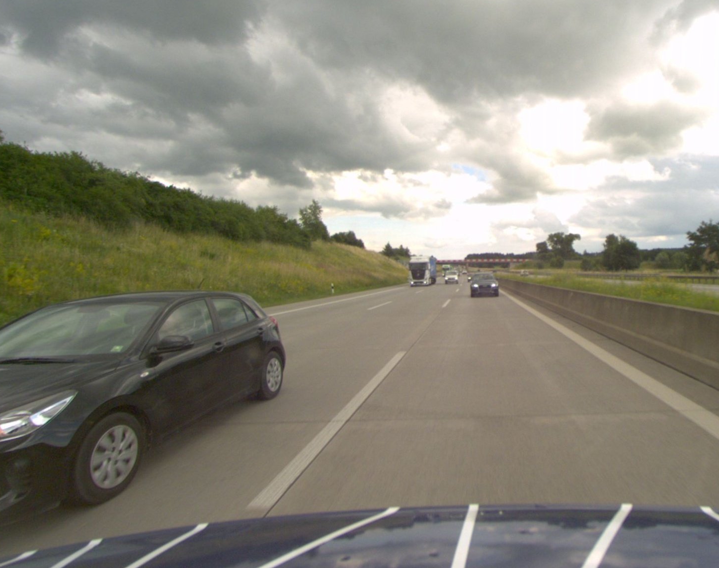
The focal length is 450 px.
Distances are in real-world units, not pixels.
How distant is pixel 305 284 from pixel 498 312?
30.6 m

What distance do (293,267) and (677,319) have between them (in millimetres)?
45298

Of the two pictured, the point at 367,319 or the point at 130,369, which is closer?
the point at 130,369

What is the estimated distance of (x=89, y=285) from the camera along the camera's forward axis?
25.1 m

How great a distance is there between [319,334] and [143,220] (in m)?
32.5

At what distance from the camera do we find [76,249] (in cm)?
2935

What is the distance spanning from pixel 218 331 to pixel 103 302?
68.9 feet

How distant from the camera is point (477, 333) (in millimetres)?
11961

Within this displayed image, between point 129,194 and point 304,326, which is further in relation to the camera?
point 129,194

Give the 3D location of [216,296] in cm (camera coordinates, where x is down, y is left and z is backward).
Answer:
(78, 823, -3157)

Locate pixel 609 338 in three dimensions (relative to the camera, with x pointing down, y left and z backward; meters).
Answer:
(1.21, -5.44, -8.81)

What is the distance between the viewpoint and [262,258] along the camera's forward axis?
51.4 m

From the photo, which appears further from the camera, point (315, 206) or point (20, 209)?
point (315, 206)

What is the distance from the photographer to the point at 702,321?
17.4 ft

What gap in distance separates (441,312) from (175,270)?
20.9 meters

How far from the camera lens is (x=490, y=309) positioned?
63.3 ft

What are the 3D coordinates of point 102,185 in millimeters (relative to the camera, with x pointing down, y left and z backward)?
(-7427, 18147, -39904)

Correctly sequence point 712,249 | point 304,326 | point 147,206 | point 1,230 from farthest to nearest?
point 712,249 > point 147,206 > point 1,230 > point 304,326

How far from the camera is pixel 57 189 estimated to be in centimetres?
3508

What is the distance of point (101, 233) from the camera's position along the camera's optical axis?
3362 cm

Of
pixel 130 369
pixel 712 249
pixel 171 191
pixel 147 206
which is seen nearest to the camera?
pixel 130 369

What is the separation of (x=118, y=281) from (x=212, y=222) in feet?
86.4

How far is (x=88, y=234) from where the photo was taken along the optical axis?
33.8 metres
